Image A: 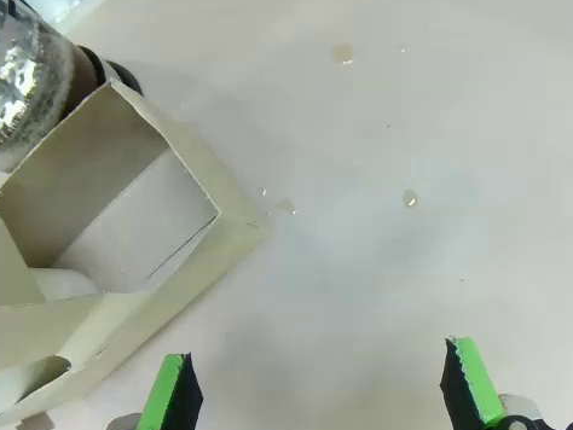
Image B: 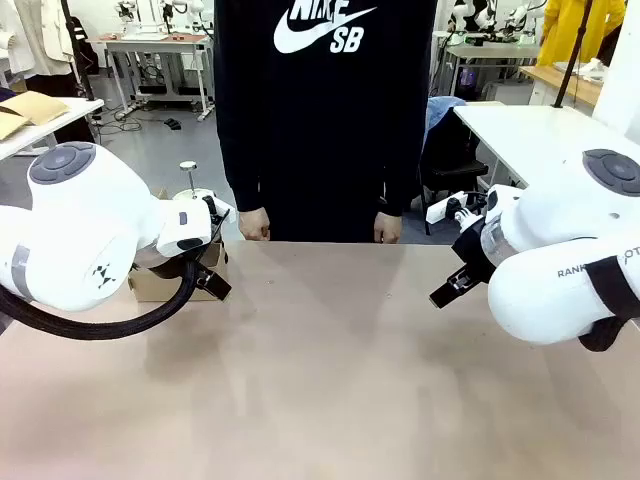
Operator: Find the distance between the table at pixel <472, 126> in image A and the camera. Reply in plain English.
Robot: The camera is 0.232 metres from the table at pixel <472, 126> in image A.
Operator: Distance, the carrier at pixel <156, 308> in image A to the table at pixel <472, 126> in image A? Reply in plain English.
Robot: ~0.201 metres
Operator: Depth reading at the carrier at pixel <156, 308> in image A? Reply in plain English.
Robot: Its depth is about 0.220 metres.
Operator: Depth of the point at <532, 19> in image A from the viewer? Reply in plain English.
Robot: I'd estimate 0.231 metres.
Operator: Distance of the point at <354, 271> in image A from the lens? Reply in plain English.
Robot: Its depth is about 0.236 metres.
